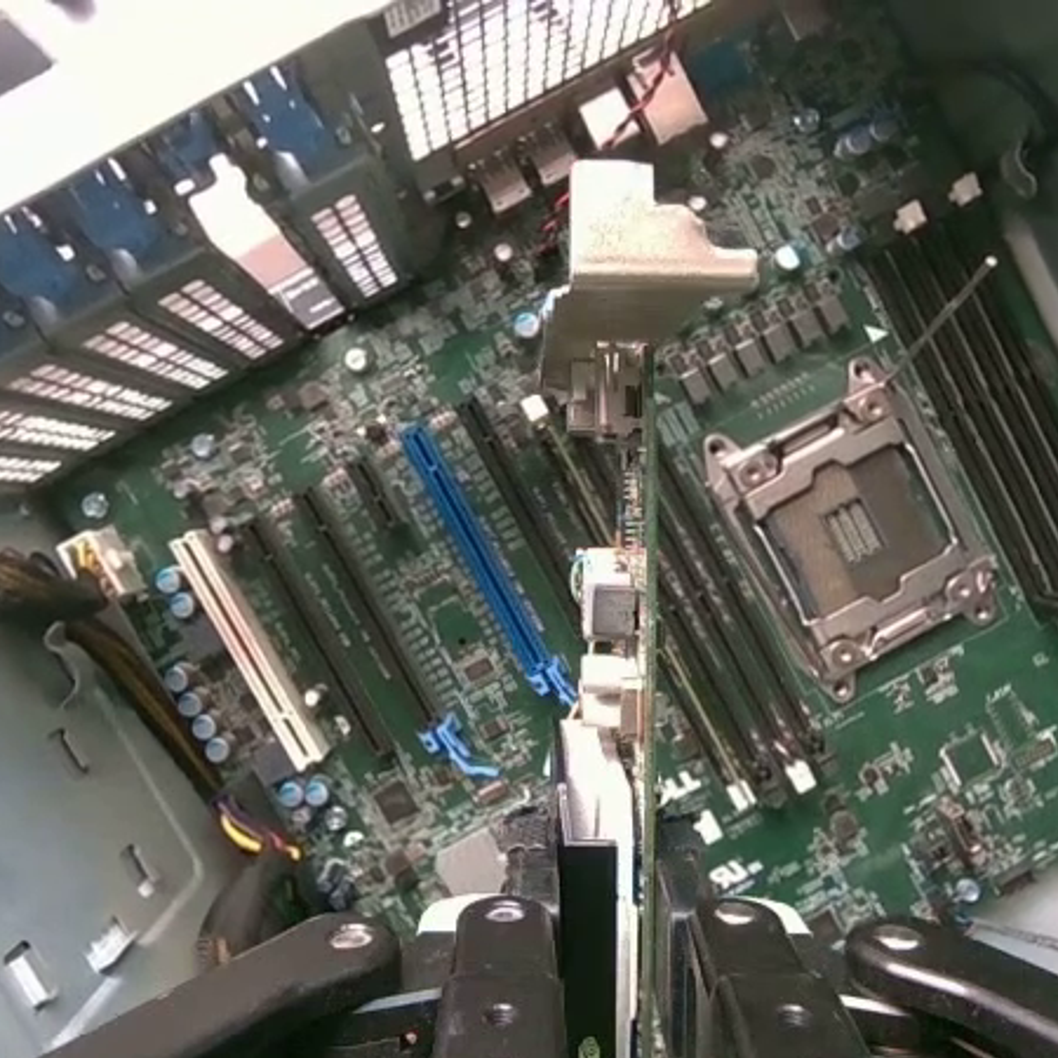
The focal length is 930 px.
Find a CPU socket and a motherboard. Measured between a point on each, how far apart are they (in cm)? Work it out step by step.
CPU socket: pixel (849, 518), depth ~ 31.3 cm
Motherboard: pixel (913, 711), depth ~ 32.2 cm
Gap across the image ~ 7.1 cm
Depth gap = 32.2 - 31.3 = 0.9 cm
Straight-line distance = sqrt(gap across the image**2 + depth gap**2) = sqrt(7.1**2 + 0.9**2) = 7.2 cm
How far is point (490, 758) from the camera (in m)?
0.32
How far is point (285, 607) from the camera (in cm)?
30.9
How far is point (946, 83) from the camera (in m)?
0.30
